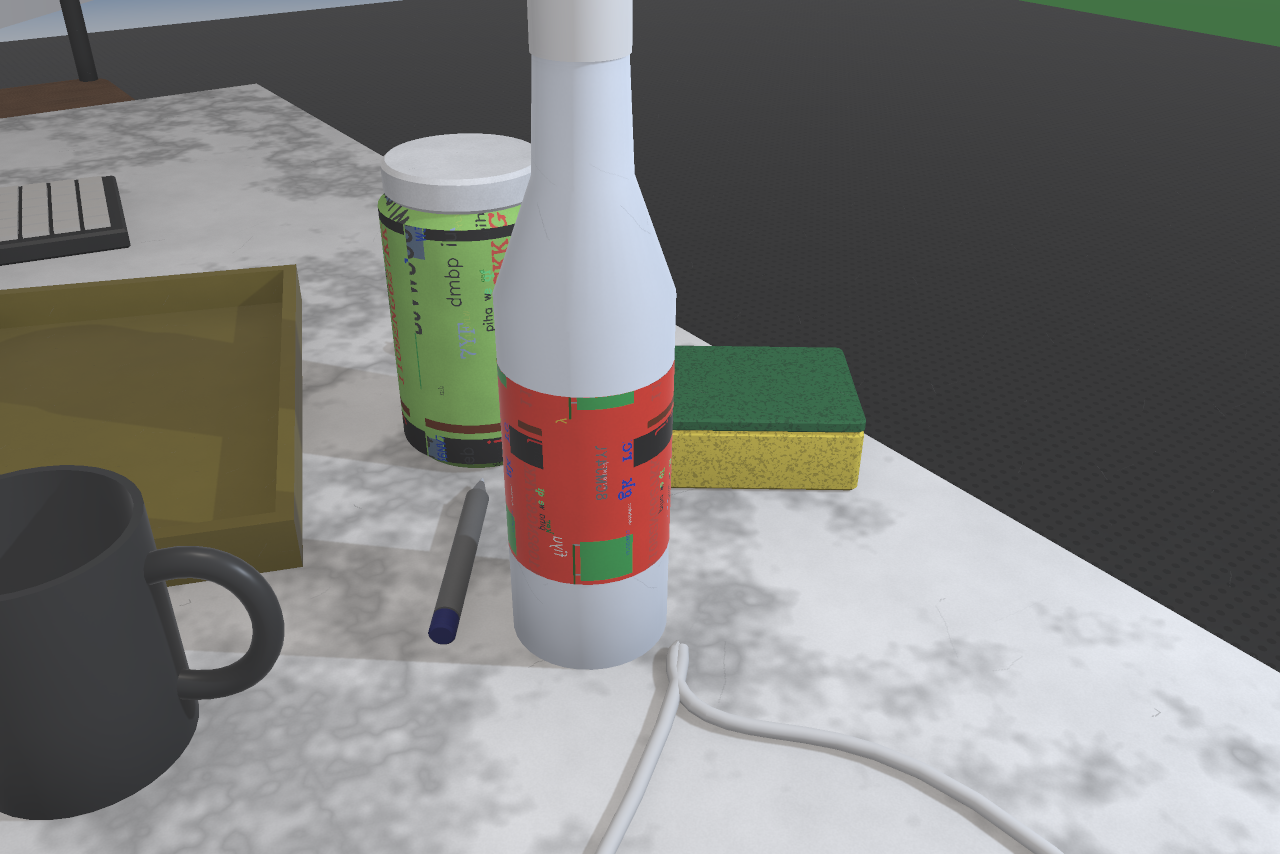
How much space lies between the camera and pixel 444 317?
47.0 cm

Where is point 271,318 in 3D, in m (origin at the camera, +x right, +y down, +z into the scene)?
(-0.220, -0.065, 0.648)

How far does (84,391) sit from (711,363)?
32.9 centimetres

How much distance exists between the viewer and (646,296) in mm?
336

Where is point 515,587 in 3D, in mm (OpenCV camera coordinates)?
(-46, 59, 402)

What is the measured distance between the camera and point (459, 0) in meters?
4.98

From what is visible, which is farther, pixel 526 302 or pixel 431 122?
pixel 431 122

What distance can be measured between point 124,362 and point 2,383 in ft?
0.20

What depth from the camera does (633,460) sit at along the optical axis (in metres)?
0.36

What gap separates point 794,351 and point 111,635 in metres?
0.34

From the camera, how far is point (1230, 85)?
12.233ft

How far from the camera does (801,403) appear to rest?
0.50m

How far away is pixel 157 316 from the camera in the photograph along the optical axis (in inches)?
25.55

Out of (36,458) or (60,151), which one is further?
(60,151)

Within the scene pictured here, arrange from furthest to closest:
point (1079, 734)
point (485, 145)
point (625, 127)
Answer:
point (485, 145) → point (1079, 734) → point (625, 127)

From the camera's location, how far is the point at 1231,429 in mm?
1740

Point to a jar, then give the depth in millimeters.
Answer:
(449, 284), 461 millimeters

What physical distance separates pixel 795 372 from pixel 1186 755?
23.4 cm
